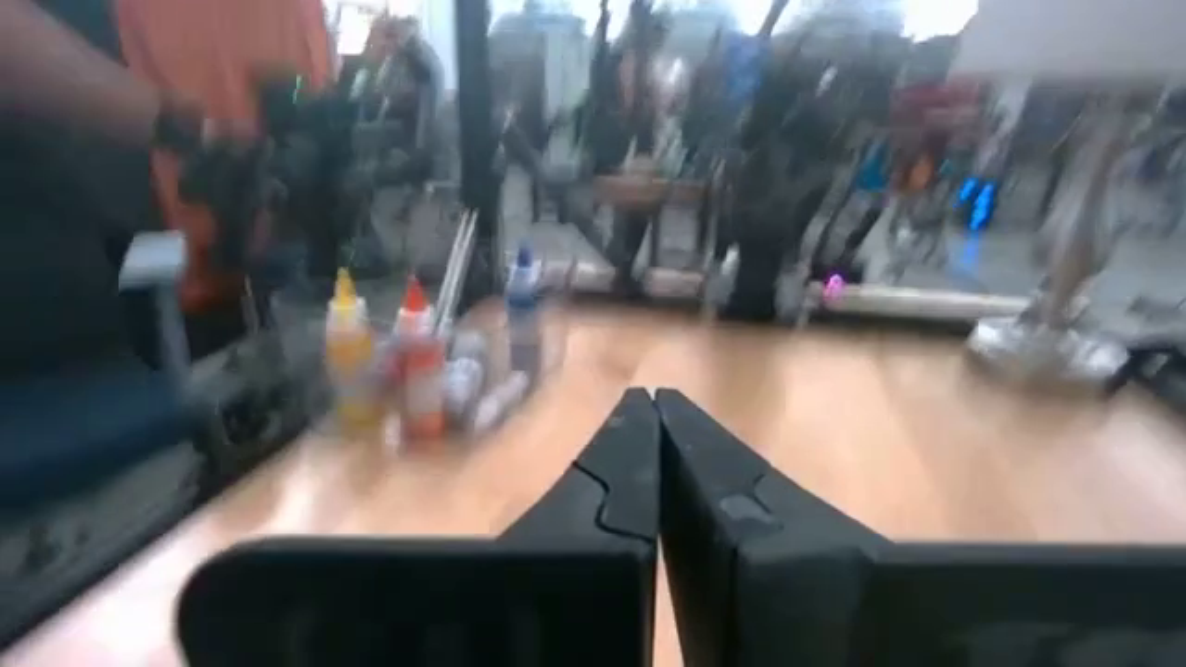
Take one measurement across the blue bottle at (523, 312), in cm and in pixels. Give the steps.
Physical size ≈ 11.9 cm
Edges: (520, 251), (527, 375)
Size in the image = √((527 − 520)² + (375 − 251)²) = 124 px
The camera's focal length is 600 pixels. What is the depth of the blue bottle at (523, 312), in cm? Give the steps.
Distance = focal length × physical size ÷ size in the image = 600 × 11.9 ÷ 124 = 57.6 cm
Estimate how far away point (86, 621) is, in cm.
30.3
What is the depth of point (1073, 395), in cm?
55.0
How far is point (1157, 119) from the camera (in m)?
0.485
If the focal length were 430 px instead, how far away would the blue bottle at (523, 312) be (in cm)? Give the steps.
Distance = focal length × physical size ÷ size in the image = 430 × 11.9 ÷ 124 = 41.3 cm
